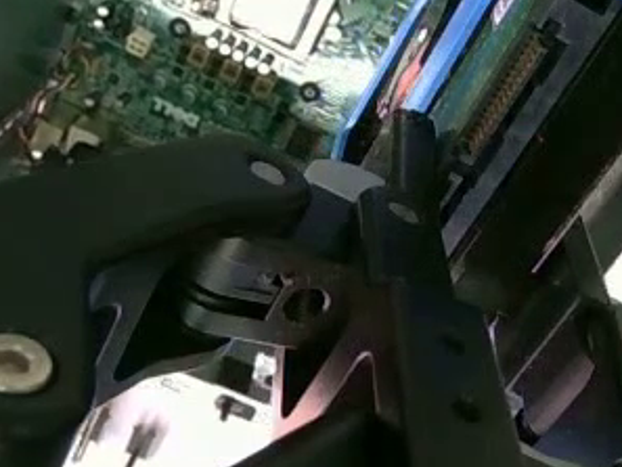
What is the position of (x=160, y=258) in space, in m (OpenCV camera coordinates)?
(-0.017, 0.003, 0.096)

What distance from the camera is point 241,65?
17.60 inches

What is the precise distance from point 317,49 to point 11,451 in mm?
388

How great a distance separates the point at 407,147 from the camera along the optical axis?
5.36 inches

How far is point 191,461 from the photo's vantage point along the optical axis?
639 mm

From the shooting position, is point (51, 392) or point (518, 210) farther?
point (518, 210)

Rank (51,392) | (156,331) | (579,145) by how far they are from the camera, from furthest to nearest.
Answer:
1. (579,145)
2. (156,331)
3. (51,392)

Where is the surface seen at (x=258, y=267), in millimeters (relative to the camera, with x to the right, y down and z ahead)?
(-6, 4, 107)

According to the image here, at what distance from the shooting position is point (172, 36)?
44.8 centimetres

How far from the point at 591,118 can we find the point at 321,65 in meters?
0.329

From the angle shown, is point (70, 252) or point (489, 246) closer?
point (70, 252)

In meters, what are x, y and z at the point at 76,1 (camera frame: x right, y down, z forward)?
(-0.122, -0.122, 0.455)

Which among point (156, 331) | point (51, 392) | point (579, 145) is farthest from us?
point (579, 145)

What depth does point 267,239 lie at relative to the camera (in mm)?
108

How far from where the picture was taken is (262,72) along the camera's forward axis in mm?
443

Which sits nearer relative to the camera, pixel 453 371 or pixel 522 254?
pixel 453 371

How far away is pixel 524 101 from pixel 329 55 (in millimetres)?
323

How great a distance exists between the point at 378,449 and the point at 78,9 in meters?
0.417

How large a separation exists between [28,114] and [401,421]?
0.428m

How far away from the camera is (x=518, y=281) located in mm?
136

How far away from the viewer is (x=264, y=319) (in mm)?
109

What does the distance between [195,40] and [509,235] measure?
13.50 inches

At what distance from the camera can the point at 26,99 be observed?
1.511ft
